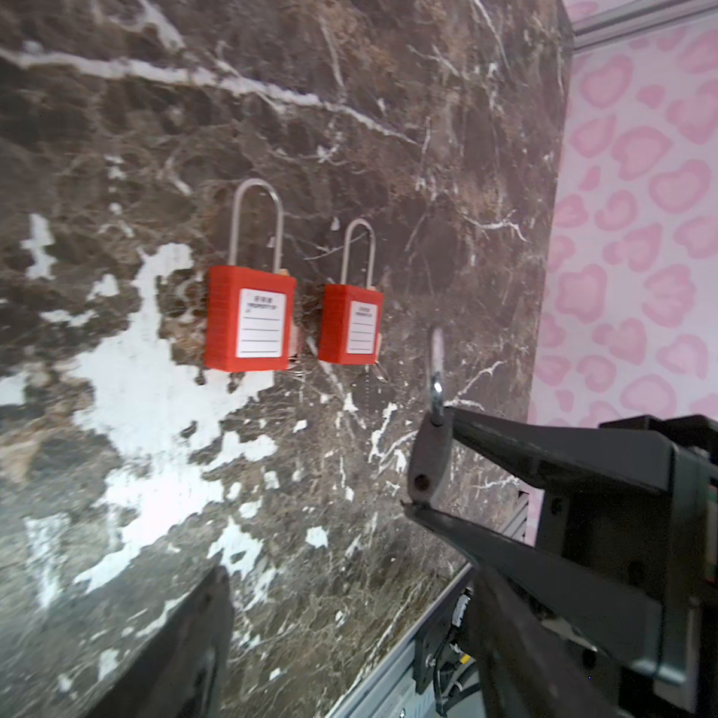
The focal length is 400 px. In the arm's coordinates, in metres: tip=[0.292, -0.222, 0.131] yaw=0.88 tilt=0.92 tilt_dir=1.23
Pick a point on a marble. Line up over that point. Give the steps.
Marble: at (30, 472)
Going straight down, the gripper lands at: (116, 452)
Gap right in the picture ≈ -0.029 m
Gap up in the picture ≈ 0.002 m
Picture right, in the arm's axes = (cos(yaw), sin(yaw)) = (cos(0.88), sin(0.88)) = (0.637, 0.771)
Picture up, in the arm's axes = (-sin(yaw), cos(yaw)) = (-0.771, 0.637)
Move = gap right × picture right + gap up × picture up = -0.029 × (0.637, 0.771) + 0.002 × (-0.771, 0.637) = (-0.020, -0.021) m
New position = tip + move = (0.292, -0.222) + (-0.020, -0.021) = (0.272, -0.243) m
Length of the move = √((-0.020)² + (-0.021)²) = 0.029 m
Lined up before the move (within 0.02 m)? 0.029 ≥ 0.02, so no
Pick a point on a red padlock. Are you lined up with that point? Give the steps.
Red padlock: at (250, 295)
Going straight down, the gripper lands at: (116, 452)
Gap right in the picture ≈ 0.055 m
Gap up in the picture ≈ 0.059 m
Picture right, in the arm's axes = (cos(yaw), sin(yaw)) = (cos(0.88), sin(0.88)) = (0.637, 0.771)
Picture up, in the arm's axes = (-sin(yaw), cos(yaw)) = (-0.771, 0.637)
Move = gap right × picture right + gap up × picture up = 0.055 × (0.637, 0.771) + 0.059 × (-0.771, 0.637) = (-0.010, 0.080) m
New position = tip + move = (0.292, -0.222) + (-0.010, 0.080) = (0.282, -0.142) m
Length of the move = √((-0.010)² + 0.080²) = 0.081 m
Lined up (within 0.02 m)? 0.081 ≥ 0.02, so no
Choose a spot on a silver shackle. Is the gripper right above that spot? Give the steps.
Silver shackle: at (250, 183)
Going straight down, the gripper lands at: (116, 452)
Gap right in the picture ≈ 0.064 m
Gap up in the picture ≈ 0.108 m
Picture right, in the arm's axes = (cos(yaw), sin(yaw)) = (cos(0.88), sin(0.88)) = (0.637, 0.771)
Picture up, in the arm's axes = (-sin(yaw), cos(yaw)) = (-0.771, 0.637)
Move = gap right × picture right + gap up × picture up = 0.064 × (0.637, 0.771) + 0.108 × (-0.771, 0.637) = (-0.042, 0.118) m
New position = tip + move = (0.292, -0.222) + (-0.042, 0.118) = (0.250, -0.104) m
Length of the move = √((-0.042)² + 0.118²) = 0.125 m
Lined up (within 0.02 m)? 0.125 ≥ 0.02, so no
